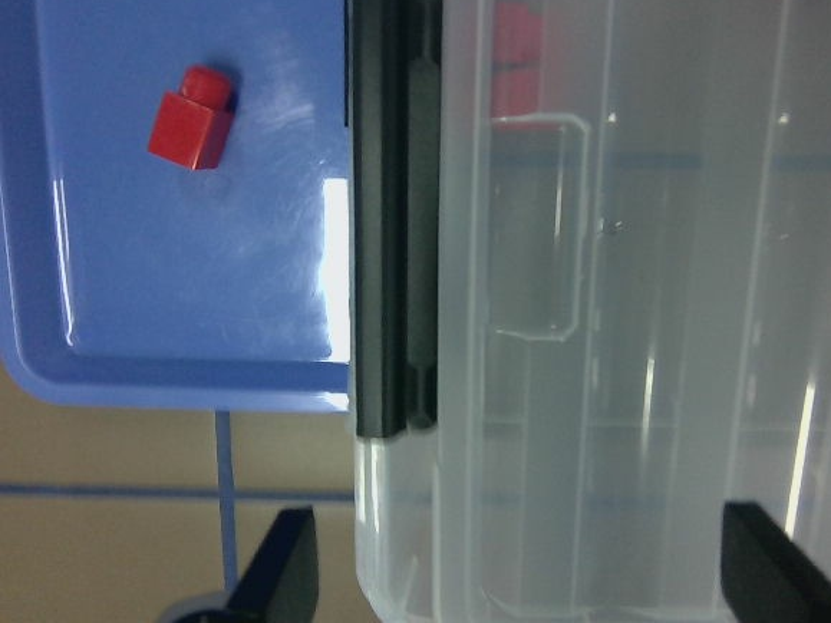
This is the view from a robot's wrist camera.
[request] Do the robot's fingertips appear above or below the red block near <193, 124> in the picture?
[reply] Below.
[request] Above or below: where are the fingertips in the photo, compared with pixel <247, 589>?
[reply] Above.
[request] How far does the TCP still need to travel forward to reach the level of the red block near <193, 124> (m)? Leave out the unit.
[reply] 0.238
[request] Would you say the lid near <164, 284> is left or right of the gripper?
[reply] left
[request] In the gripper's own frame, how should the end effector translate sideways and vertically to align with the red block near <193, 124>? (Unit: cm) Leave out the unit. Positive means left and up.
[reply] (+17.0, +12.2)
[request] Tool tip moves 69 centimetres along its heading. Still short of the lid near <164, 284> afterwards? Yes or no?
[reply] No.
